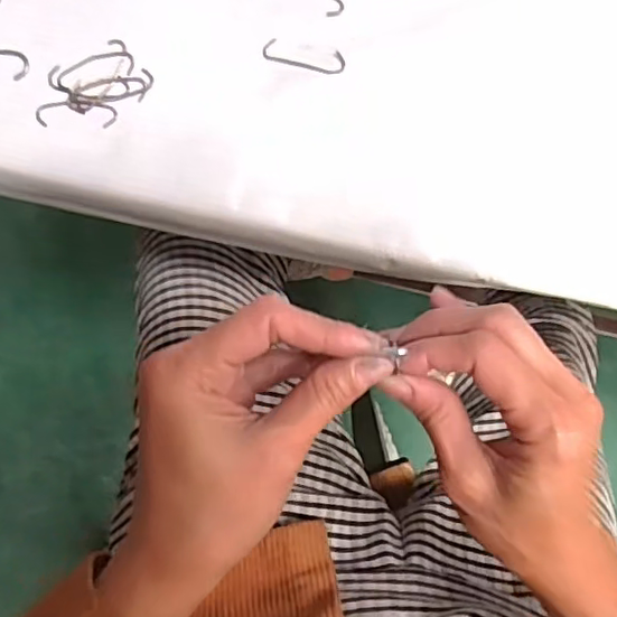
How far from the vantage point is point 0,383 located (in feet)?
3.949

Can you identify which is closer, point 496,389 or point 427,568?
point 496,389

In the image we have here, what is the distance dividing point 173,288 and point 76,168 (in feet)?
0.536

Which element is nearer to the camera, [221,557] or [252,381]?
[221,557]

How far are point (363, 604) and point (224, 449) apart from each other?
0.188 m

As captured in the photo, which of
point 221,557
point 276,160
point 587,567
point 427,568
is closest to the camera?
point 221,557

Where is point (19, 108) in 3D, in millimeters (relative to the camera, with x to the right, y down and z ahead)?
(-147, -102, 344)

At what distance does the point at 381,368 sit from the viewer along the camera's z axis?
0.818 feet

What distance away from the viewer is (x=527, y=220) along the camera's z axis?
0.350 meters

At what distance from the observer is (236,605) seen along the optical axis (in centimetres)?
37.6

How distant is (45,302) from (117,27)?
959 millimetres

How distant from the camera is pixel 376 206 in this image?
0.341 m

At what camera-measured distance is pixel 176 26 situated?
0.344 meters

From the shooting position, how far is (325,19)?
342 millimetres

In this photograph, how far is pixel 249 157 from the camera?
34.1 cm

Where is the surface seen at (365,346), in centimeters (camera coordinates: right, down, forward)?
(2.1, 1.4, 24.3)

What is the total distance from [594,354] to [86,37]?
530mm

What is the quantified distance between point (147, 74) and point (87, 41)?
34mm

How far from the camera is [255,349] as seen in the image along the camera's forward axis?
0.778 ft

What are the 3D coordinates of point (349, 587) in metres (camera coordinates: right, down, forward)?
(0.024, 0.162, 0.384)

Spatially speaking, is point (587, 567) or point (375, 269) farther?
point (375, 269)

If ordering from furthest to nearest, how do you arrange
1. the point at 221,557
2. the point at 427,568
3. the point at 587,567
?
1. the point at 427,568
2. the point at 587,567
3. the point at 221,557

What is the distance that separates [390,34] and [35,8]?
0.596 feet
